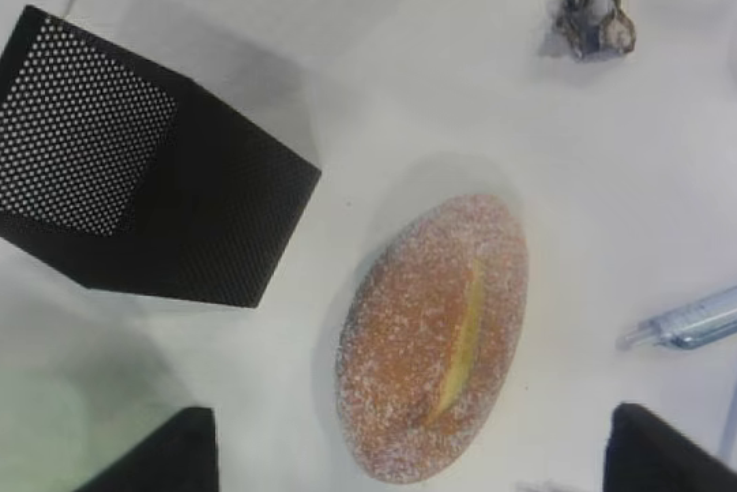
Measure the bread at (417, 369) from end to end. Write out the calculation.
True size ≈ 11.2 cm
Endpoints: (378, 478), (481, 195)
Apparent size = √((481 − 378)² + (478 − 195)²) = 301 px
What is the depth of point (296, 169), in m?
0.28
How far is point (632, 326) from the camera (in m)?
0.27
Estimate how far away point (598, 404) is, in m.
0.27
